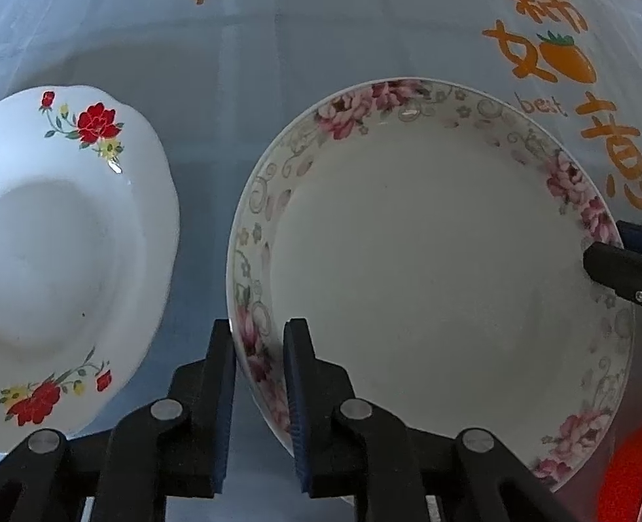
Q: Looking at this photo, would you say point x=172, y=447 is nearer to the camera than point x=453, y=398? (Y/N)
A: Y.
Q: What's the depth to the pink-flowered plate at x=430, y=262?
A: Roughly 6.3 inches.
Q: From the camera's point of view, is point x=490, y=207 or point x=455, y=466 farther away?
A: Point x=490, y=207.
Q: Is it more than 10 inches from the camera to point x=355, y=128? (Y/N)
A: N.
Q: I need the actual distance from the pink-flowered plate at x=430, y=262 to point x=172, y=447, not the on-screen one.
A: Roughly 4.8 inches.
